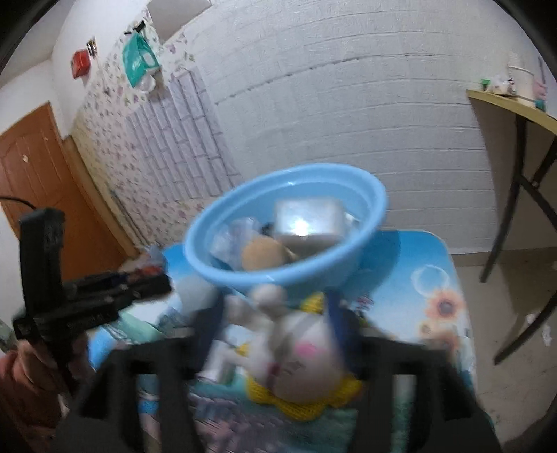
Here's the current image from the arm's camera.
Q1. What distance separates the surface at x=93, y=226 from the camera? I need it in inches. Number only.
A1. 59.8

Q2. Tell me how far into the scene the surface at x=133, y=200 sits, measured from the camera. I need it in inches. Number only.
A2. 52.0

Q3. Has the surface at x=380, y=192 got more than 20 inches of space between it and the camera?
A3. No

